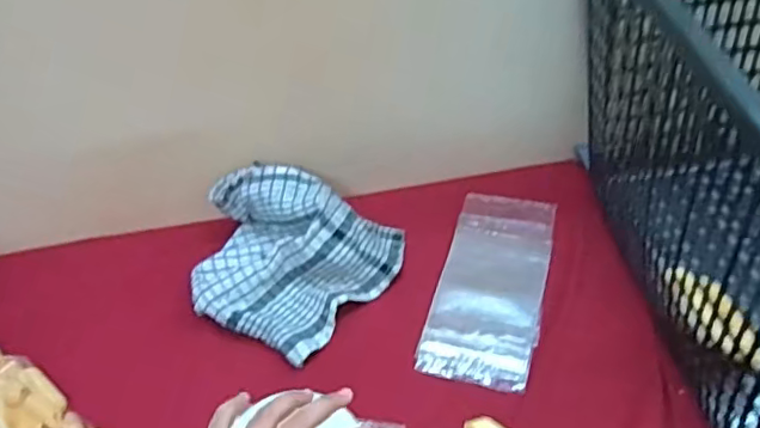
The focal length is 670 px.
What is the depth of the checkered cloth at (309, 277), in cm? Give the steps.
Edges: (208, 193), (387, 289)
Real span ≈ 19.9 cm
Span in the image = sqrt((387 - 208)^2 + (289 - 193)^2) = 203 px
Distance = focal length * real span / span in the image = 670 * 19.9 / 203 = 65.7 cm
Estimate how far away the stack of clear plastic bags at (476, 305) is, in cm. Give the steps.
Edges: (509, 197), (469, 382)
Real span ≈ 18.8 cm
Span in the image = sqrt((509 - 469)^2 + (382 - 197)^2) = 189 px
Distance = focal length * real span / span in the image = 670 * 18.8 / 189 = 66.6 cm
